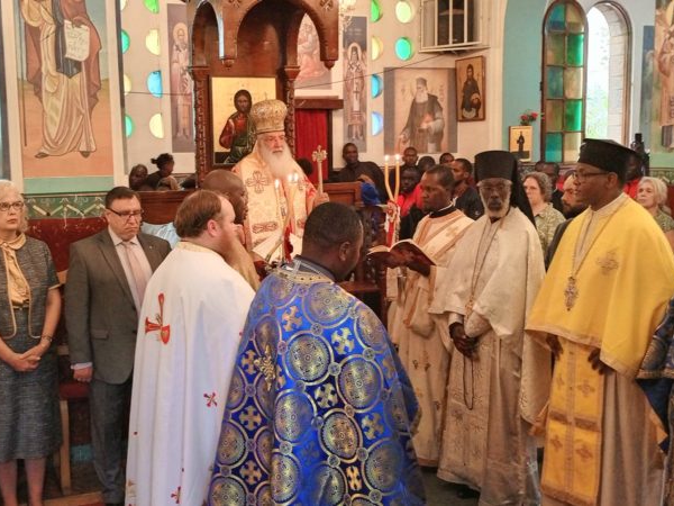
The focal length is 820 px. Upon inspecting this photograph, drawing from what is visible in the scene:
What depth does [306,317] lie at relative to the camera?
2589 millimetres

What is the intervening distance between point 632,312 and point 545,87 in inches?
481

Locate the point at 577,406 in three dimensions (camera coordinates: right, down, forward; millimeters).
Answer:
(1086, 696, 3845)

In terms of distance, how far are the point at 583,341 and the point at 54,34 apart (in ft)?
19.3

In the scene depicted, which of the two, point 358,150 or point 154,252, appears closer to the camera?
point 154,252

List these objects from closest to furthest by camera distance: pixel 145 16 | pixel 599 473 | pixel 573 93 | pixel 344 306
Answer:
1. pixel 344 306
2. pixel 599 473
3. pixel 145 16
4. pixel 573 93

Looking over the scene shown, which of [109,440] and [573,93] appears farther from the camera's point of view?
[573,93]

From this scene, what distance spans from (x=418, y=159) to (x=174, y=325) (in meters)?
11.7

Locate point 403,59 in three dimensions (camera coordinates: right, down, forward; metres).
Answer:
(1.19, -3.51, 15.03)

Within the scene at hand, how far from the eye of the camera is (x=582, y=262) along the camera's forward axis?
377 centimetres

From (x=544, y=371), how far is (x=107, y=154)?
5.23 meters

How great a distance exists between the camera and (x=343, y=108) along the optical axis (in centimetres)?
1457

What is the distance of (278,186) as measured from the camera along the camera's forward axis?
5803 mm

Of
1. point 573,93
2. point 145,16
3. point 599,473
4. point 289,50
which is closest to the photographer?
point 599,473

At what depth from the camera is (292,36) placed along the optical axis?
6.96 m

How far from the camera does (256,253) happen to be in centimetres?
569

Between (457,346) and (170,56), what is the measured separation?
997 cm

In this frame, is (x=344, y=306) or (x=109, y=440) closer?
(x=344, y=306)

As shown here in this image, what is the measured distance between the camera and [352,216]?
265cm

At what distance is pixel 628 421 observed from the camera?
3762 mm

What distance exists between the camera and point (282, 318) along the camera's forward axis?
262 cm

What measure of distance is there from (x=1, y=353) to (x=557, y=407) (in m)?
2.65

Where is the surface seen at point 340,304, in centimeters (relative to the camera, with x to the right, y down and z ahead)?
(1, 16, 261)
